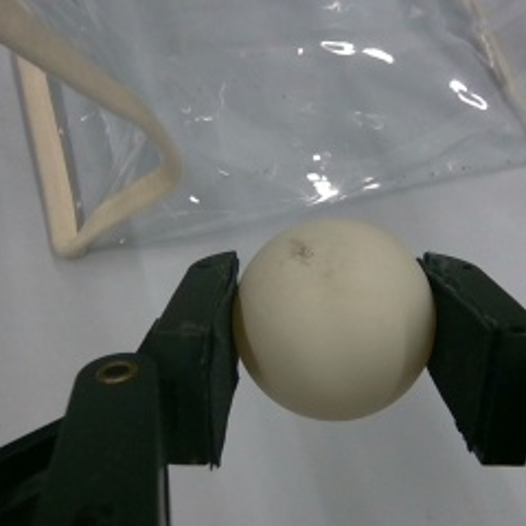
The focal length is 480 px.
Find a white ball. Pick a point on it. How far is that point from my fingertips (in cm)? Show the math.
Where the fingertips would meet: at (328, 290), depth ≈ 11.2 cm
White ball: at (334, 301), depth ≈ 6.6 cm
Ahead = object depth - fingertip depth = 6.6 - 11.2 = -4.6 cm
Right of the fingertips ≈ -0.3 cm
Down from the fingertips ≈ -0.1 cm
Straight-line distance = sqrt(ahead^2 + right^2 + down^2) = sqrt((-4.6)^2 + (-0.3)^2 + (-0.1)^2) = 4.6 cm
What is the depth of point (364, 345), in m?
0.066
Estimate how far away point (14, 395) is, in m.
0.170
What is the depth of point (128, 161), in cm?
21.4
